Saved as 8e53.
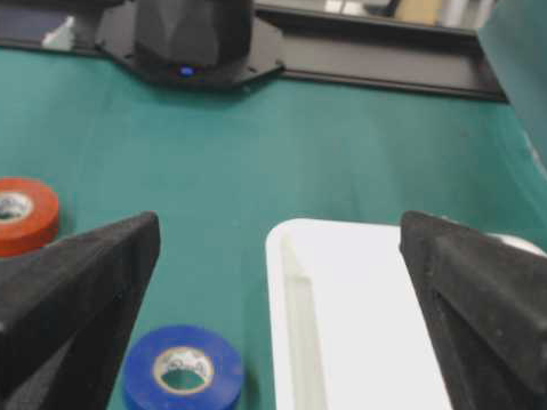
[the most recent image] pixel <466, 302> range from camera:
11.6 cm
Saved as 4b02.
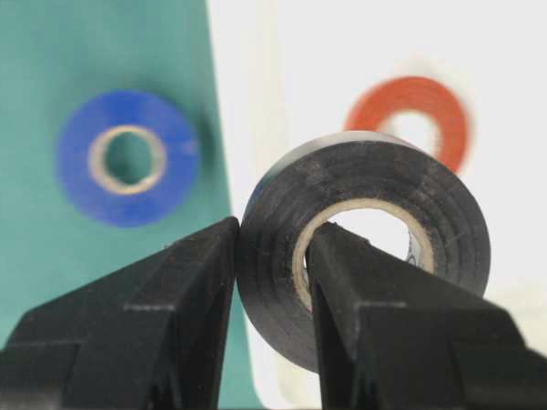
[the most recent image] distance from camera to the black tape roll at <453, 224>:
14.4 cm
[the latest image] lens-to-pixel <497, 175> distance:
35.7 cm
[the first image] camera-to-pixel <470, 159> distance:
73.9 cm
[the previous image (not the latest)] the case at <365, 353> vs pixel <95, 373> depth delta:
38.3 cm
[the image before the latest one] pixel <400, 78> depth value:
85.0 cm
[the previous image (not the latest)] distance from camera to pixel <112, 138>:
66.6 cm
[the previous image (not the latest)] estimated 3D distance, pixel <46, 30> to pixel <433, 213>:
45.9 cm
